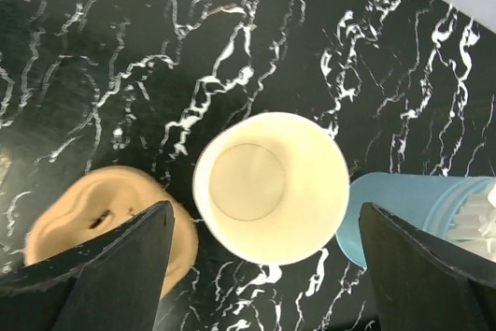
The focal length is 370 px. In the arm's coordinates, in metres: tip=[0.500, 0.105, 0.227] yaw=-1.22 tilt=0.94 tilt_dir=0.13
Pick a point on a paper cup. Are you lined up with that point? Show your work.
Paper cup: at (271, 186)
Spot straight below the gripper: (217, 194)
Offset right in the picture ≈ 0.044 m
Offset up in the picture ≈ 0.006 m
Picture right, in the arm's axes = (cos(yaw), sin(yaw)) = (cos(-1.22), sin(-1.22)) = (0.344, -0.939)
Picture up, in the arm's axes = (-sin(yaw), cos(yaw)) = (0.939, 0.344)
Move = offset right × picture right + offset up × picture up = 0.044 × (0.344, -0.939) + 0.006 × (0.939, 0.344) = (0.021, -0.039) m
Goal = tip + move = (0.500, 0.105) + (0.021, -0.039) = (0.521, 0.066) m
Length of the move = √(0.021² + (-0.039)²) = 0.044 m
Lined up (within 0.02 m)? 0.044 ≥ 0.02, so no
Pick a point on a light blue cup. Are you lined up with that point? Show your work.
Light blue cup: at (434, 195)
Spot straight below the gripper: (217, 194)
Offset right in the picture ≈ 0.155 m
Offset up in the picture ≈ -0.002 m
Picture right, in the arm's axes = (cos(yaw), sin(yaw)) = (cos(-1.22), sin(-1.22)) = (0.344, -0.939)
Picture up, in the arm's axes = (-sin(yaw), cos(yaw)) = (0.939, 0.344)
Move = offset right × picture right + offset up × picture up = 0.155 × (0.344, -0.939) + (-0.002) × (0.939, 0.344) = (0.051, -0.146) m
Goal = tip + move = (0.500, 0.105) + (0.051, -0.146) = (0.551, -0.041) m
Length of the move = √(0.051² + (-0.146)²) = 0.155 m
Lined up (within 0.02 m)? 0.155 ≥ 0.02, so no
